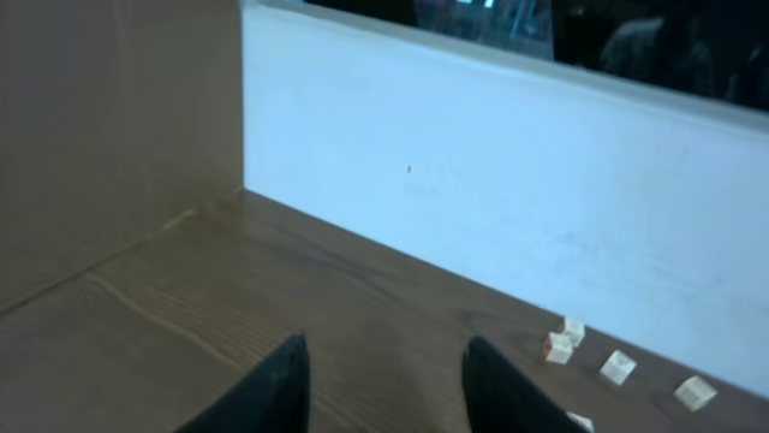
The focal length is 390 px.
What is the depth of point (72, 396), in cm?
41.4
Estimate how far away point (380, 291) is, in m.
0.636
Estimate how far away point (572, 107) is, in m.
0.522
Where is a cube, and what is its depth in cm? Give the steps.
Location: (618, 367)
Edge pixels: (609, 379), (626, 356)
Apparent size = sqrt((626 - 609)^2 + (379 - 356)^2) = 29 px
True size ≈ 4.2 cm
Distance = focal length * true size / apparent size = 390 * 4.2 / 29 = 56.5 cm
